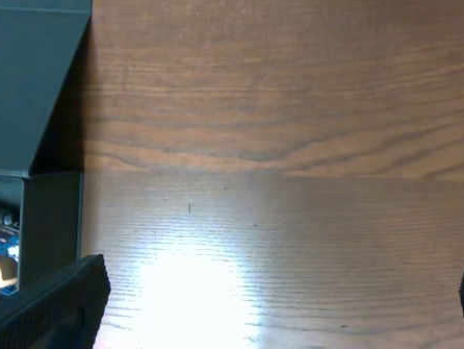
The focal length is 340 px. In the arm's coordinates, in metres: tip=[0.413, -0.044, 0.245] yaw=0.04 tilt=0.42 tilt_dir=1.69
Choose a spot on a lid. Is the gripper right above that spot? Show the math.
Lid: at (11, 16)
Spot straight below the gripper: (276, 191)
Offset right in the image ≈ -0.281 m
Offset up in the image ≈ 0.183 m
Image right, in the arm's axes = (cos(yaw), sin(yaw)) = (cos(0.04), sin(0.04)) = (0.999, 0.040)
Image up, in the arm's axes = (-sin(yaw), cos(yaw)) = (-0.040, 0.999)
Move = offset right · image right + offset up · image up = -0.281 · (0.999, 0.040) + 0.183 · (-0.040, 0.999) = (-0.288, 0.172) m
Goal = tip + move = (0.413, -0.044) + (-0.288, 0.172) = (0.125, 0.128) m
Length of the move = √((-0.288)² + 0.172²) = 0.335 m
Lined up (within 0.02 m)? 0.335 ≥ 0.02, so no
